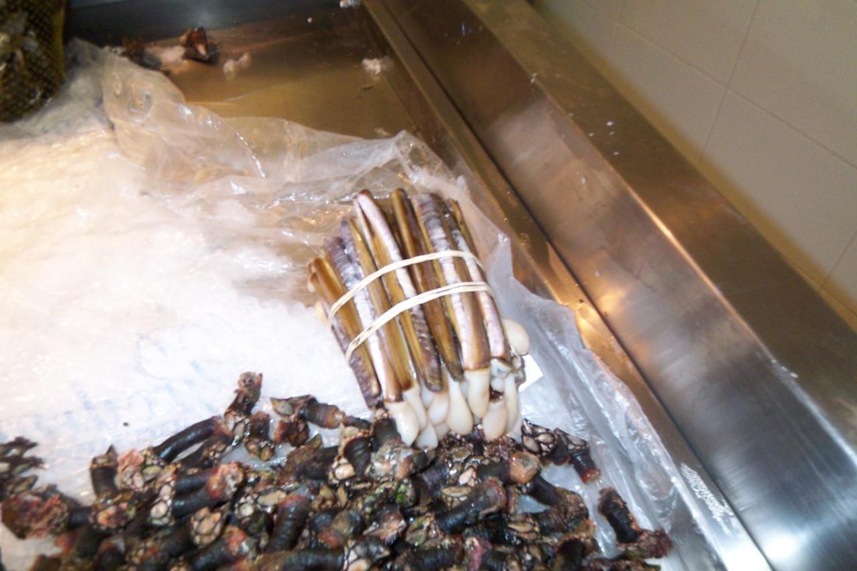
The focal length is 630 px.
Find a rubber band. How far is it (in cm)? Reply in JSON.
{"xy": [394, 268], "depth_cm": 35.5}
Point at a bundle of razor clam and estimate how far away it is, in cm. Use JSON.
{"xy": [419, 318], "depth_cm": 35.0}
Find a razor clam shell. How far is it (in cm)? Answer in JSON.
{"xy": [400, 290], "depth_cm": 35.2}
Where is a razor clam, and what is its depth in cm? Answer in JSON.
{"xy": [492, 326], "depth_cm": 34.9}
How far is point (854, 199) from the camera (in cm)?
47.1
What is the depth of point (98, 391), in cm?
39.0
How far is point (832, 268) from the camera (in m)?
0.51
